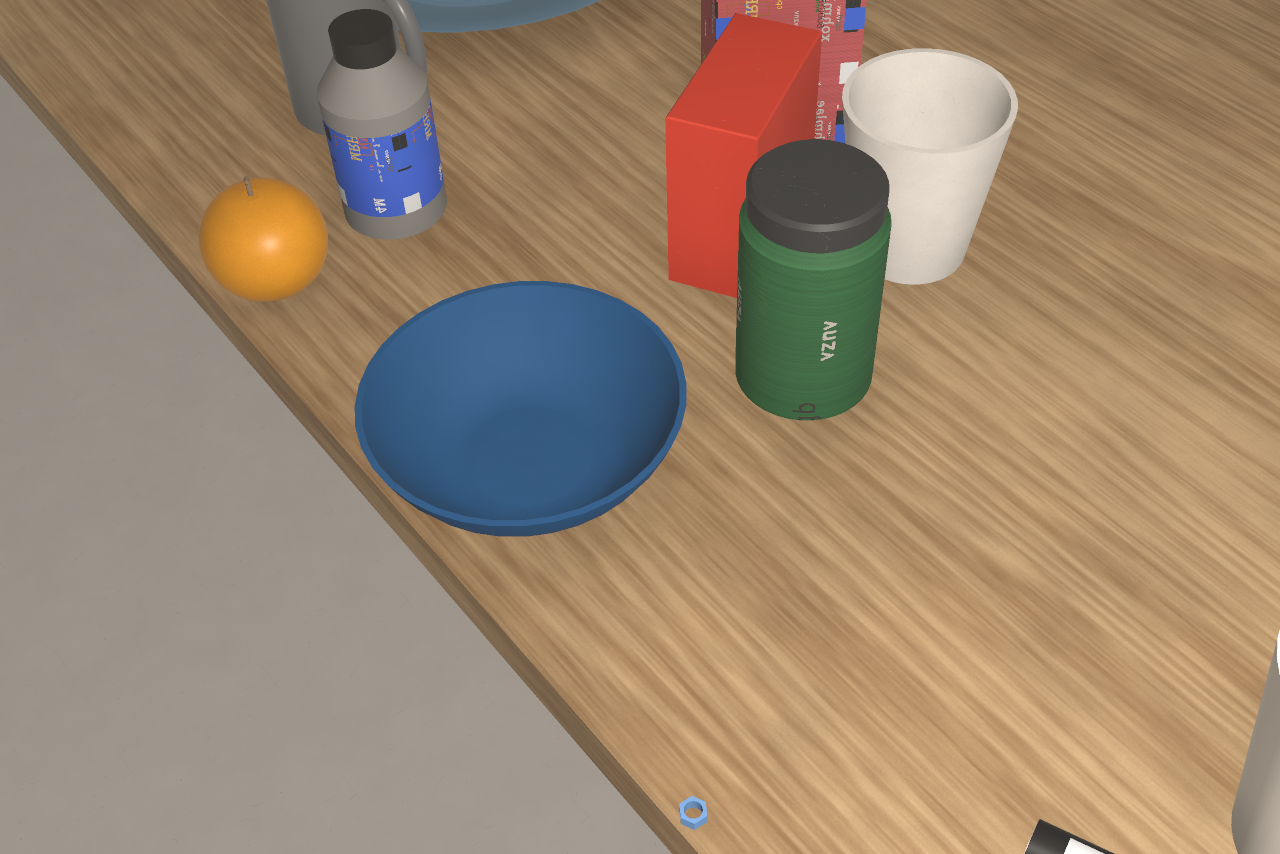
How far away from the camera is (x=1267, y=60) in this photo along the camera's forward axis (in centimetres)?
83.8

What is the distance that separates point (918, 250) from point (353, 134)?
0.274 m

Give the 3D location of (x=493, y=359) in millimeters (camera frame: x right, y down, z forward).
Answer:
(-67, -31, 679)

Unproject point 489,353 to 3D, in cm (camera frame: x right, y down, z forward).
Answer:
(-6.8, -3.3, 67.9)

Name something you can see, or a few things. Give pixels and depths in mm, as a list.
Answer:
- bowl (521, 407): 675 mm
- cup (930, 180): 666 mm

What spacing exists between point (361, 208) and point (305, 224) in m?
0.051

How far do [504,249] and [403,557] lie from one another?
896 mm

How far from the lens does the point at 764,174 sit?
0.604 metres

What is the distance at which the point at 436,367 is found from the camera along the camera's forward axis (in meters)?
0.668

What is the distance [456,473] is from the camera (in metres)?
0.650

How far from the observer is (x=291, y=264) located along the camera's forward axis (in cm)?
70.0

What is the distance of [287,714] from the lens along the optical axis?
1475 mm

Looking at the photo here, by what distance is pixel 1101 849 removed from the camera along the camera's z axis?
0.512 metres

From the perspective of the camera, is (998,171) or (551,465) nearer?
(551,465)

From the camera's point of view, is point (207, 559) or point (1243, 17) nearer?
point (1243, 17)

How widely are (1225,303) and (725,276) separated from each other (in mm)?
239

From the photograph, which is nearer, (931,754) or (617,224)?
(931,754)

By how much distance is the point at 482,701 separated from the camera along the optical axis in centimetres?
147.8
